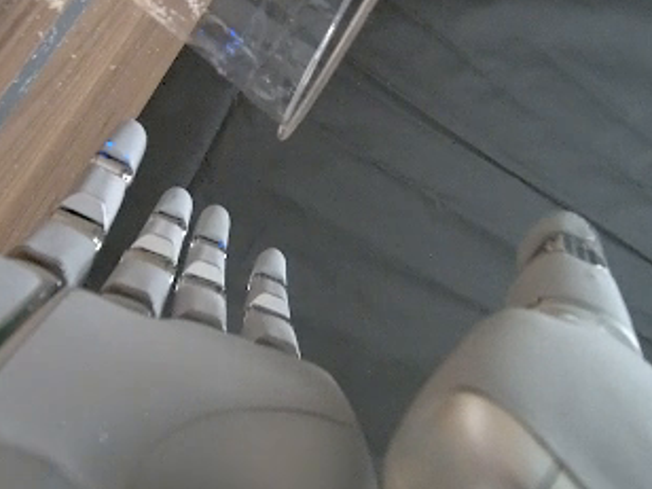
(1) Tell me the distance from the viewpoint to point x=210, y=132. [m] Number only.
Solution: 0.537
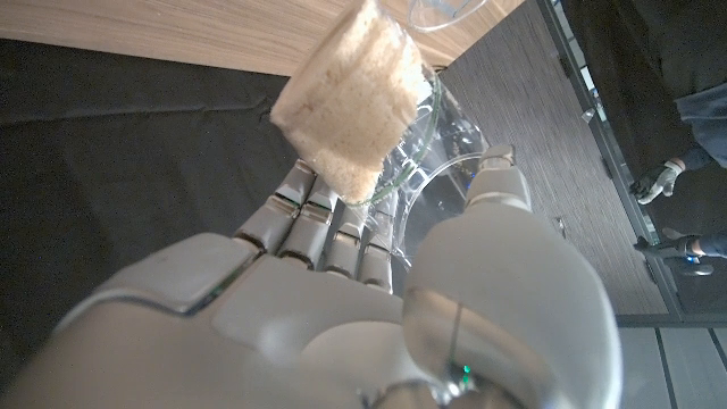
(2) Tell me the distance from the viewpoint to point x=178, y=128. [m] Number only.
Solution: 0.417
